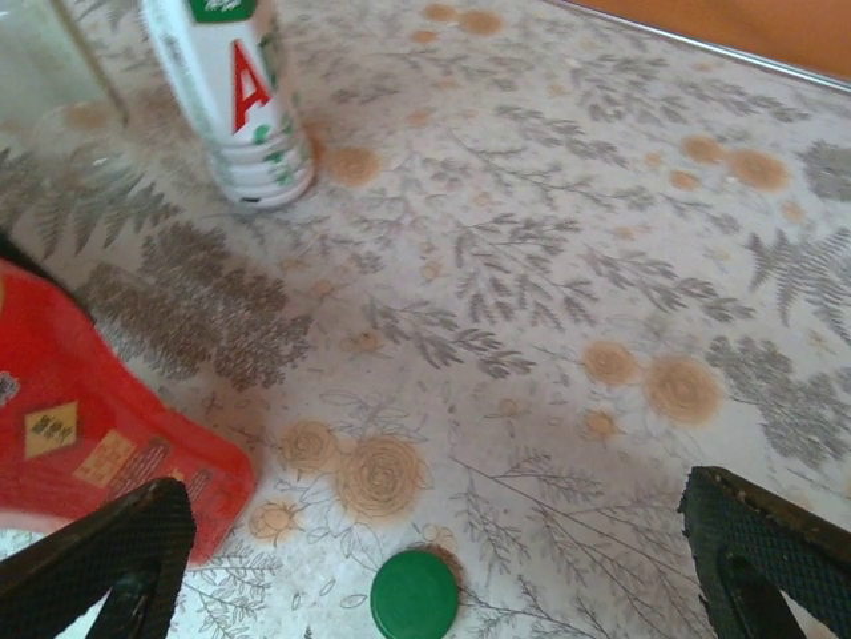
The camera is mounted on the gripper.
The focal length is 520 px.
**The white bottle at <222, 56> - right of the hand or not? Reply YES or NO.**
NO

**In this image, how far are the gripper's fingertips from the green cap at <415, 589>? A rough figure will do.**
159 mm

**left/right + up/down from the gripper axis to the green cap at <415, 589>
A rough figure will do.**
8 mm to the left, 137 mm down

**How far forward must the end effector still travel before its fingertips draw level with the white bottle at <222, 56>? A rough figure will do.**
213 mm

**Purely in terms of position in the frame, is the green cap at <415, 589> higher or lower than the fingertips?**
lower

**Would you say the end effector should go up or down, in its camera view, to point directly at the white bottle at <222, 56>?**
up

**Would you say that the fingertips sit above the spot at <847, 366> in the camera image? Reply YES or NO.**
NO

